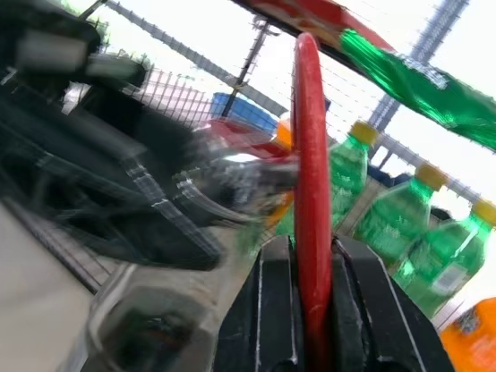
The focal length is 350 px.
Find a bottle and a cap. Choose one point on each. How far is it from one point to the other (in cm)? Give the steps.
Bottle: pixel (448, 257), depth ~ 33.2 cm
Cap: pixel (483, 209), depth ~ 32.9 cm
Offset across the image ~ 5.6 cm
Depth offset = 33.2 - 32.9 = 0.3 cm
Straight-line distance = sqrt(offset across the image**2 + depth offset**2) = sqrt(5.6**2 + 0.3**2) = 5.6 cm
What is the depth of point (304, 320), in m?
0.067
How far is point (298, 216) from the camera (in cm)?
7.0
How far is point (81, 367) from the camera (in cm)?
14.1
